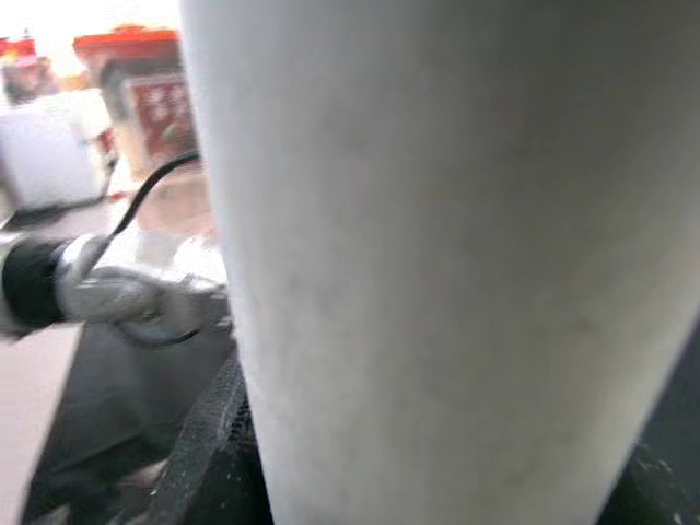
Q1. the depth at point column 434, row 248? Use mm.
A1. Around 45 mm.

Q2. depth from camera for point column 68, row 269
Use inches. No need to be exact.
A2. Point column 68, row 269 sits about 10 in away.

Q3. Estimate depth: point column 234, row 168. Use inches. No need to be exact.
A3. It's roughly 2 in from the lens.

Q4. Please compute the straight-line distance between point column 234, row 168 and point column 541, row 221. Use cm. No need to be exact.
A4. 3 cm

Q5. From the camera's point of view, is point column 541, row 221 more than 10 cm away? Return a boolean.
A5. false

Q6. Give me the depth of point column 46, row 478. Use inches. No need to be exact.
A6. The depth is 11 in.

